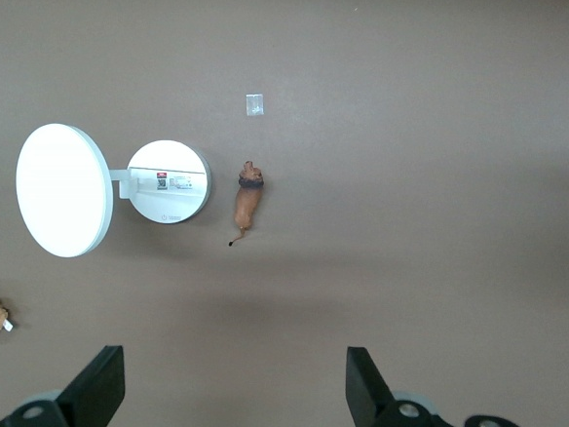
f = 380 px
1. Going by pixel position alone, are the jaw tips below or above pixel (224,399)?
above
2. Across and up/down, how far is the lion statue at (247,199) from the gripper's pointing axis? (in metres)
left by 0.007 metres, then up by 0.050 metres
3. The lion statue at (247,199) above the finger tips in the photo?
yes
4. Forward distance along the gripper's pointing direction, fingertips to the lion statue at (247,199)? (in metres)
0.346 metres
